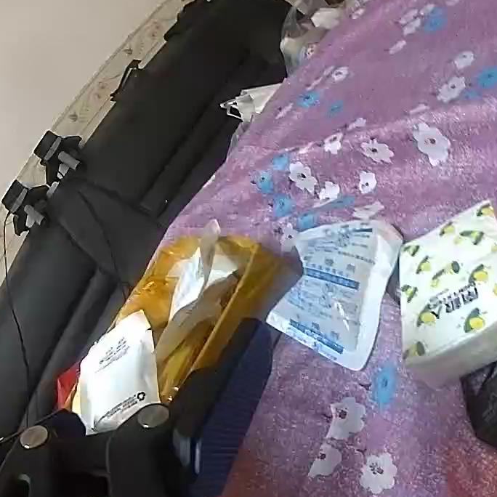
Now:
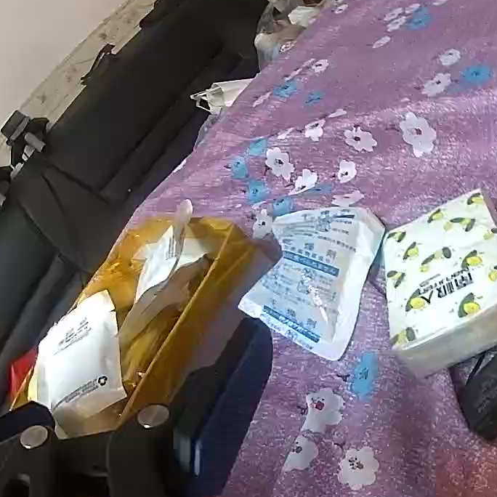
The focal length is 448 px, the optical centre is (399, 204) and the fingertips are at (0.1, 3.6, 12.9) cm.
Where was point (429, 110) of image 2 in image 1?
[441, 120]
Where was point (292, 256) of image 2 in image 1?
[313, 272]
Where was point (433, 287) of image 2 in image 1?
[442, 302]
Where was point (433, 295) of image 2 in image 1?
[442, 310]
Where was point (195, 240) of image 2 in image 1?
[225, 256]
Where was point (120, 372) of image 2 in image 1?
[157, 387]
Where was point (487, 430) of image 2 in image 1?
[494, 438]
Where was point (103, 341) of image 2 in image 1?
[141, 359]
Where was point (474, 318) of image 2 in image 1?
[479, 333]
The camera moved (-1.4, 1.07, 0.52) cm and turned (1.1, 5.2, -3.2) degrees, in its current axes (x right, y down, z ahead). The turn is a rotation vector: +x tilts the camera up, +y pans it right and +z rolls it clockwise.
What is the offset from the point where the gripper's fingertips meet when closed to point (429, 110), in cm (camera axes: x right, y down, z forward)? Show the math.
In image 1: (441, 120)
Lens distortion: small
With the camera's turn undone = (441, 120) rotated by (-1.1, -5.2, 3.2) degrees = (405, 131)
Parallax in x = 405 - 429 = -24 px
Pixels from centre = 405 - 399 = 6 px
Depth = (focal length * move right - pixels from centre * move ahead) / parallax = (448 * (-1.4) - 6 * 0.52) / (-24) = (-627.2 - 3.12) / (-24) = -630.32 / (-24) = 26.3 cm
Right of the camera = (x - centre x) * depth / focal length = (429 - 399) * 26.3 / 448 = 1.8 cm
Down from the camera = (y - centre y) * depth / focal length = (110 - 204) * 26.3 / 448 = -5.5 cm
From the fingertips = (right, down, depth) - fingertips = (1.8, -5.5, 26.3) - (0.1, 3.6, 12.9) = (1.7, -9.1, 13.4) cm
Is that point where the fingertips would close? no
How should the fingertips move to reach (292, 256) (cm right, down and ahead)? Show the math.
In image 1: (313, 272)
Lens distortion: small
With the camera's turn undone = (313, 272) rotated by (-1.1, -5.2, 3.2) degrees = (266, 276)
Parallax in x = 266 - 292 = -26 px
Pixels from centre = 266 - 399 = -133 px
Depth = (focal length * move right - pixels from centre * move ahead) / parallax = (448 * (-1.4) - (-133) * 0.52) / (-26) = (-627.2 - (-69.16)) / (-26) = -558.04 / (-26) = 21.5 cm
Right of the camera ~ -5.3 cm
Down from the camera ~ 2.5 cm
From the fingertips = (right, down, depth) - fingertips = (-5.3, 2.5, 21.5) - (0.1, 3.6, 12.9) = (-5.4, -1.1, 8.6) cm
Is that point where the fingertips would close? no
